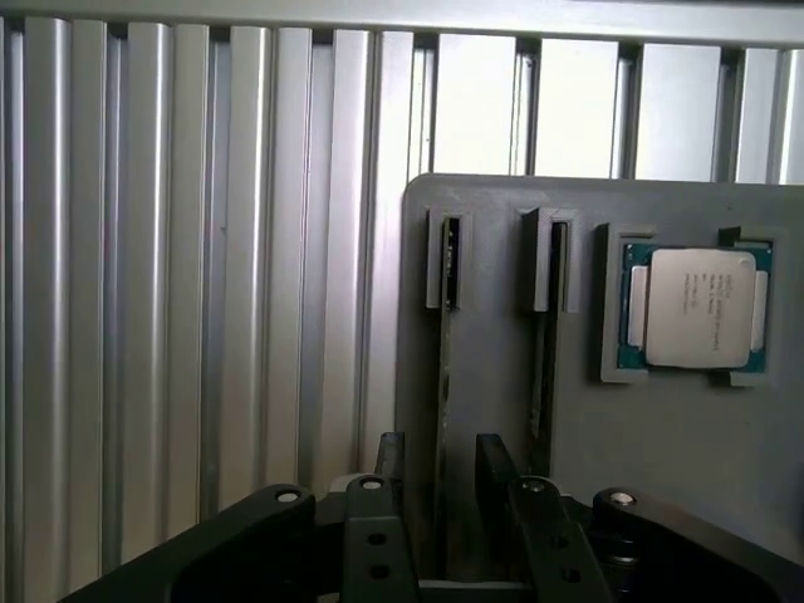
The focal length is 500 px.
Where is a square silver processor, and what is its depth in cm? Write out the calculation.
Pixel: (699, 288)
Edge pixels: (697, 367), (703, 249)
Apparent size = √((703 - 697)² + (367 - 249)²) = 118 px
True size ≈ 4.2 cm
Depth = focal length × true size / apparent size = 500 × 4.2 / 118 = 17.8 cm
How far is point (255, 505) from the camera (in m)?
0.096
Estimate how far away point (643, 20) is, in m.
0.189
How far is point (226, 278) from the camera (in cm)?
19.6
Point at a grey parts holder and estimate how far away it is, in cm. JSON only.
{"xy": [525, 371], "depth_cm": 19.0}
